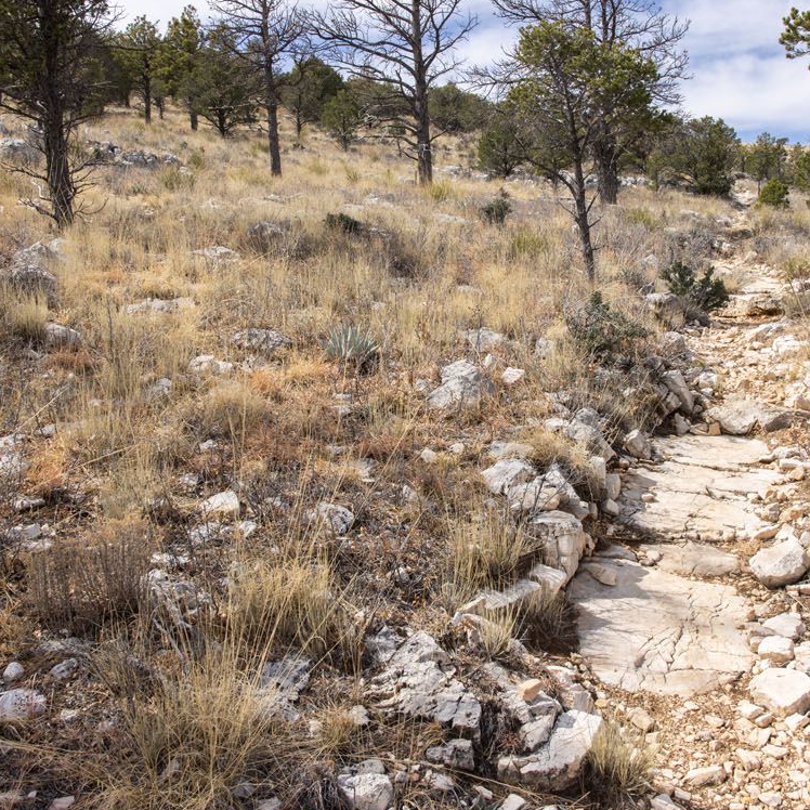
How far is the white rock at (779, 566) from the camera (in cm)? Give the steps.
Edge pixels: (753, 575), (806, 554)
Actual size ≈ 32.2 cm
Apparent size = sqrt((806 - 753)^2 + (575 - 554)^2) = 57 px
Focal length ≈ 670 px
Depth = focal length * actual size / apparent size = 670 * 32.2 / 57 = 378.5 cm
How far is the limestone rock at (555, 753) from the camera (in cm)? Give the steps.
Edge pixels: (509, 781), (598, 715)
Actual size ≈ 39.4 cm
Apparent size = sqrt((598 - 509)^2 + (781 - 715)^2) = 111 px
Depth = focal length * actual size / apparent size = 670 * 39.4 / 111 = 237.8 cm
